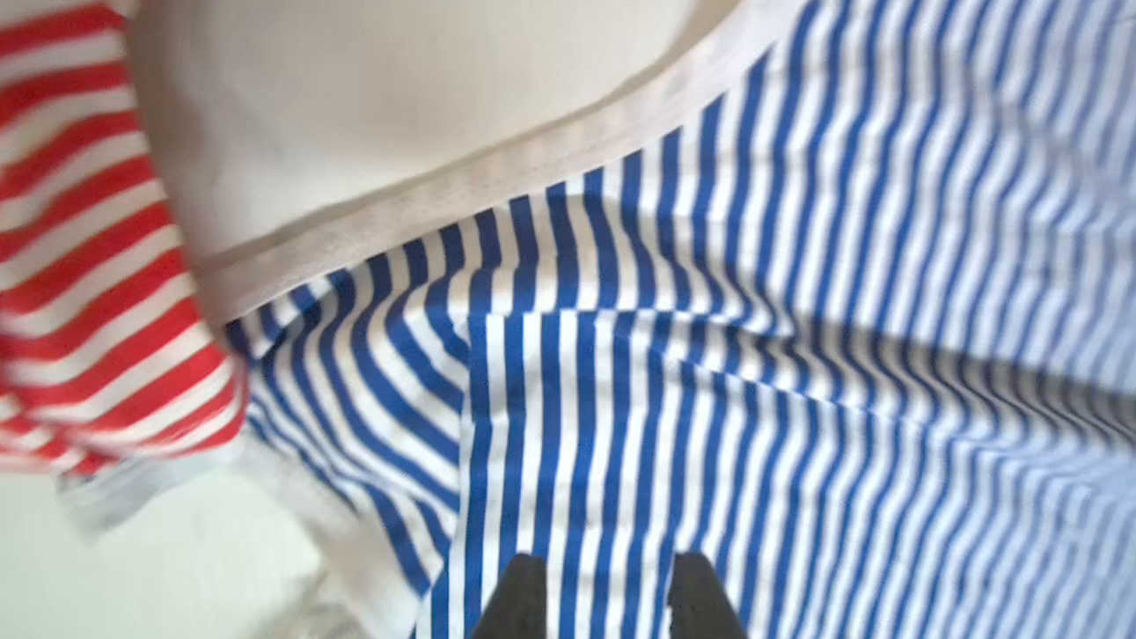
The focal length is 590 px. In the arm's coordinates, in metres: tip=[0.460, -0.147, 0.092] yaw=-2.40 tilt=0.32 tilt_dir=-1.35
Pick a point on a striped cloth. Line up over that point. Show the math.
Striped cloth: at (991, 335)
Spot straight below the gripper: (564, 399)
Offset right in the image ~ 0.127 m
Offset up in the image ~ 0.011 m
Image right, in the arm's axes = (cos(yaw), sin(yaw)) = (cos(-2.40), sin(-2.40)) = (-0.737, -0.675)
Image up, in the arm's axes = (-sin(yaw), cos(yaw)) = (0.675, -0.737)
Move = offset right * image right + offset up * image up = 0.127 * (-0.737, -0.675) + 0.011 * (0.675, -0.737) = (-0.086, -0.094) m
New position = tip + move = (0.460, -0.147) + (-0.086, -0.094) = (0.374, -0.241) m
Length of the move = sqrt((-0.086)**2 + (-0.094)**2) = 0.127 m
Already lined up (within 0.02 m)? 0.127 >= 0.02, so no
